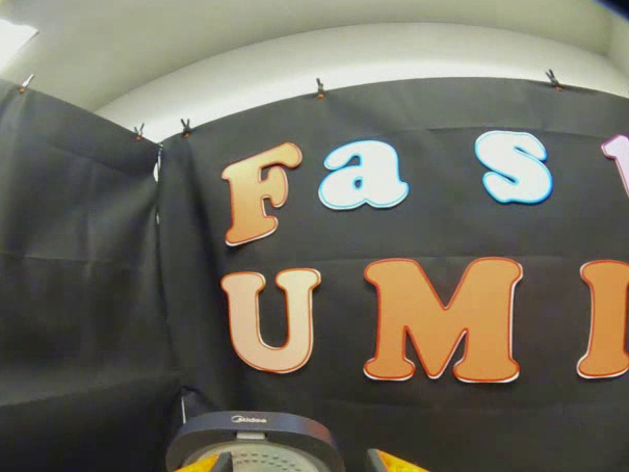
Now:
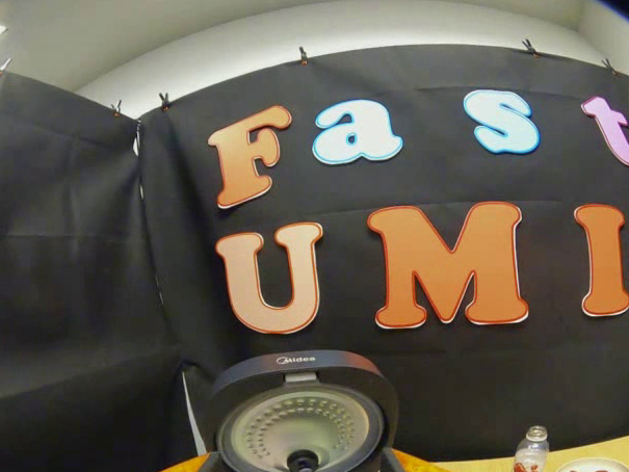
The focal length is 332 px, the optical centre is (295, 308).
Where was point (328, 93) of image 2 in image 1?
[341, 130]
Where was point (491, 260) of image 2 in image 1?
[485, 318]
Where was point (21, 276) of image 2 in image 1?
[33, 298]
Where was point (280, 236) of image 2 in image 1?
[280, 279]
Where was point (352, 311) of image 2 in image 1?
[344, 358]
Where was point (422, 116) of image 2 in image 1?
[431, 160]
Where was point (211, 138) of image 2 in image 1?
[225, 172]
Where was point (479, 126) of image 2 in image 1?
[489, 172]
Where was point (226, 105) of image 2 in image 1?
[243, 136]
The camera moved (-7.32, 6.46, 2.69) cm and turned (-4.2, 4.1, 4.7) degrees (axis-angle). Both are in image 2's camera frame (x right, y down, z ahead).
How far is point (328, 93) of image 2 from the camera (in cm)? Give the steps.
In image 1: (341, 130)
Lens distortion: too large to triangulate
Estimated depth ≈ 79.6 cm
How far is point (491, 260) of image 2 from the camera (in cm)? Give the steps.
In image 1: (485, 318)
Lens distortion: too large to triangulate
Estimated depth ≈ 67.4 cm
